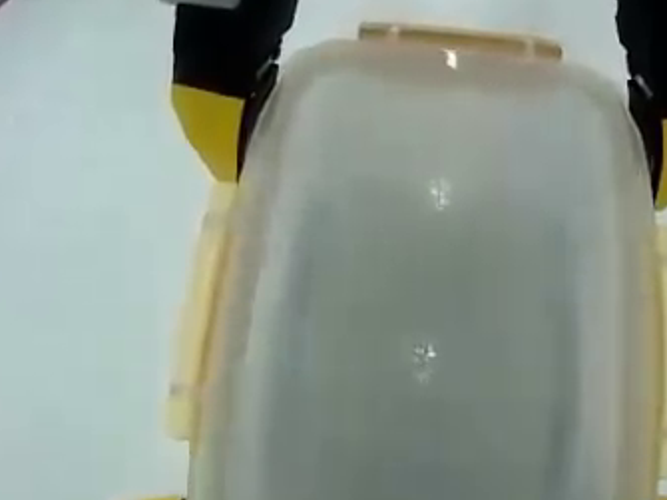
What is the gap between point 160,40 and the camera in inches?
10.19

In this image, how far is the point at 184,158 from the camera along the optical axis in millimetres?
208

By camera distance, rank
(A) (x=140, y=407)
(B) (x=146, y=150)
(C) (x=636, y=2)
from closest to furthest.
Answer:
(C) (x=636, y=2) → (A) (x=140, y=407) → (B) (x=146, y=150)

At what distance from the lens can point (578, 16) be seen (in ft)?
0.672

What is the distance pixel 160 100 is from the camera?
0.231 m

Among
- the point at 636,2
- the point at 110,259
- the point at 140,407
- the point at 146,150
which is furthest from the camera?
the point at 146,150

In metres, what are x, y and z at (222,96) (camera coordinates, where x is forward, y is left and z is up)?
(0.109, 0.032, 0.042)

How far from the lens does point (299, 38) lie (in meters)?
0.226

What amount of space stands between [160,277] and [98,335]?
46mm

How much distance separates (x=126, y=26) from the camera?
28.2cm

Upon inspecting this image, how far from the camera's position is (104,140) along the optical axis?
23.1cm

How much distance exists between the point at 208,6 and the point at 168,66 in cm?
18.7

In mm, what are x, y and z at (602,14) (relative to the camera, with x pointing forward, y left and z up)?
(204, -161, 164)

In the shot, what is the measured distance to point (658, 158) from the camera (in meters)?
0.092

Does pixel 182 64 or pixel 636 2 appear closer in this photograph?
pixel 636 2

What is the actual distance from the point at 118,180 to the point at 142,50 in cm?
11.4

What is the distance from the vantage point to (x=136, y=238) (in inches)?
7.77

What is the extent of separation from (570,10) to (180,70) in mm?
237

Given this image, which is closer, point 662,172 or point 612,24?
point 662,172

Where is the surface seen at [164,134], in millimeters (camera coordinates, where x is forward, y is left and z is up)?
(219, 97, 66)

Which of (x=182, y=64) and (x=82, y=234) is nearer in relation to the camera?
(x=182, y=64)

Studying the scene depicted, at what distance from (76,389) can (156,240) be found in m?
0.086

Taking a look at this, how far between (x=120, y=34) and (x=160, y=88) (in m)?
0.111
